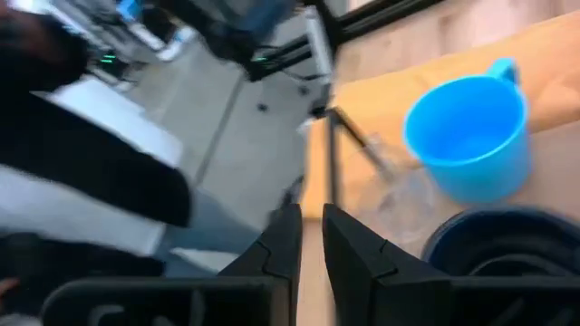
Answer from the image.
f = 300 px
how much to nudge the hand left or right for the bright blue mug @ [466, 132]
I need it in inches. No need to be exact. 6in to the right
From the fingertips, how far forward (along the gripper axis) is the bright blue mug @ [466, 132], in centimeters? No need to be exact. about 18cm
